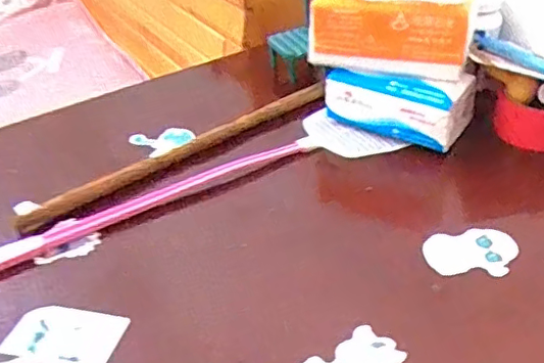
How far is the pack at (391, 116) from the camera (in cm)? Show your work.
Endpoints: (325, 107), (473, 113)
Real span ≈ 16.2 cm
Span in the image = √((473 − 325)² + (113 − 107)²) = 148 px
Focal length ≈ 590 px
Distance from the camera = focal length × real span / span in the image = 590 × 16.2 / 148 = 64.6 cm
